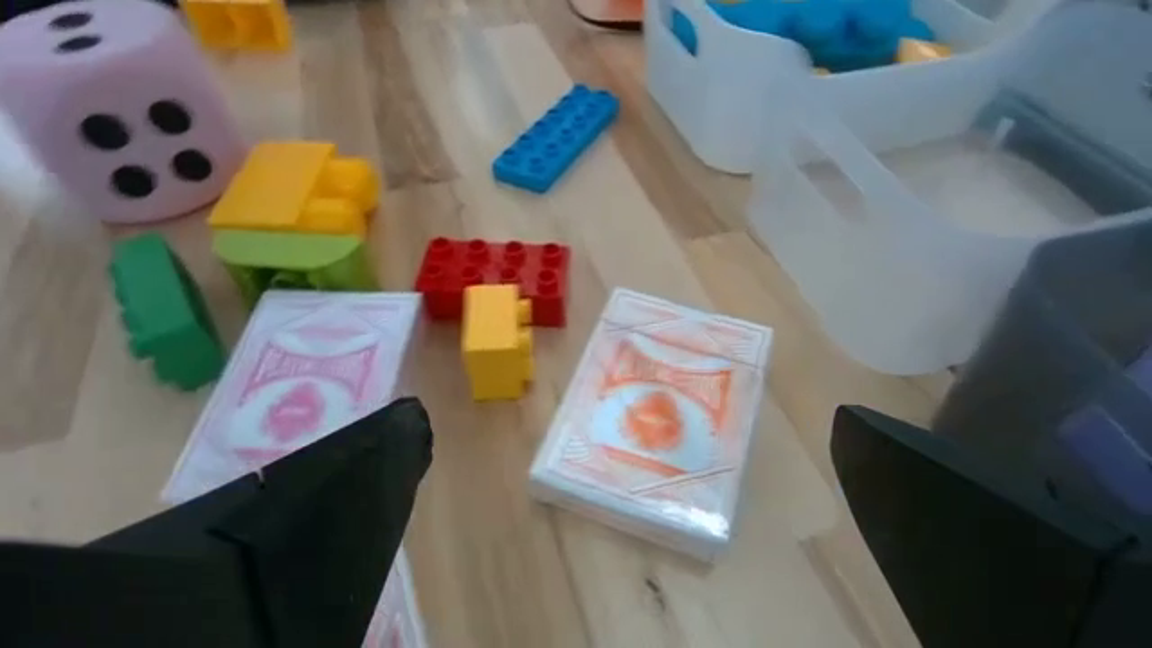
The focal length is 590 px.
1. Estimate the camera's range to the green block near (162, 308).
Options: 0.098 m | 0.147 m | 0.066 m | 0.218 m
0.218 m
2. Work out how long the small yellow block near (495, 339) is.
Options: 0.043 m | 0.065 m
0.043 m
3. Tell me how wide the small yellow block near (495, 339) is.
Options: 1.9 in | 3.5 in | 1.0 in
1.0 in
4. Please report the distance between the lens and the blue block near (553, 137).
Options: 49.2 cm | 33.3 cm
33.3 cm
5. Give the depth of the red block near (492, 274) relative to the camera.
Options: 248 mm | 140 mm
248 mm
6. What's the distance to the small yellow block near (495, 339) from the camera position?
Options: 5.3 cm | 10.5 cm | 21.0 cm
21.0 cm
